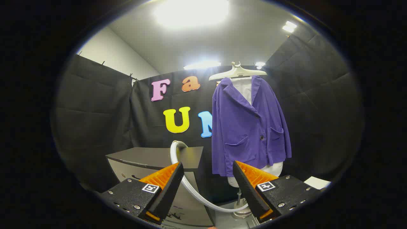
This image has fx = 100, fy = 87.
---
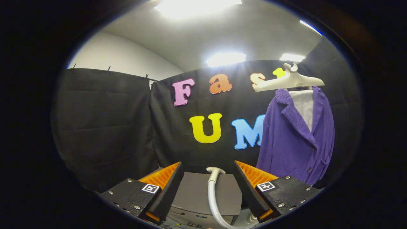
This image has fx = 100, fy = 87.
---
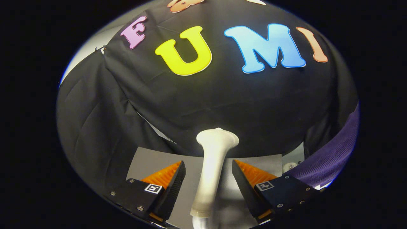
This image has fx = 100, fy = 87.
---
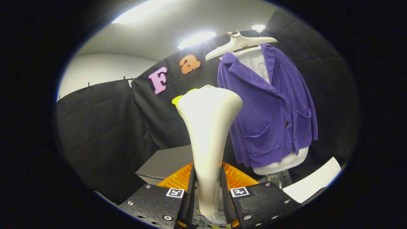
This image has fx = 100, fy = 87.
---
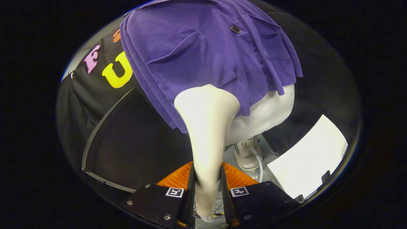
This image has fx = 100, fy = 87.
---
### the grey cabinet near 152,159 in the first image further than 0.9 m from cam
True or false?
False

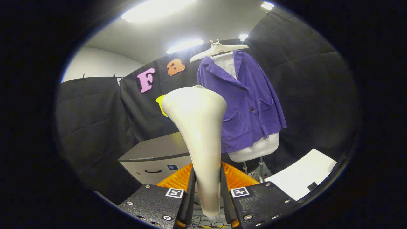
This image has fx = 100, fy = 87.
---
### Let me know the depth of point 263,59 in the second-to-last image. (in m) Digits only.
0.141

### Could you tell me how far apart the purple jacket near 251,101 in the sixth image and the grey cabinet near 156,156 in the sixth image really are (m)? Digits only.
0.531

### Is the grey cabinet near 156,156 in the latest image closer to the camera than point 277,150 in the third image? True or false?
True

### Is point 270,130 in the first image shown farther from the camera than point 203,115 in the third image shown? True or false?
False

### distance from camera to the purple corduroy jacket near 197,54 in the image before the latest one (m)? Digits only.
0.146

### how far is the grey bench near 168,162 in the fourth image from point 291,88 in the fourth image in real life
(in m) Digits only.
0.689

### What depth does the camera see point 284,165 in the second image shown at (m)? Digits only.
0.272

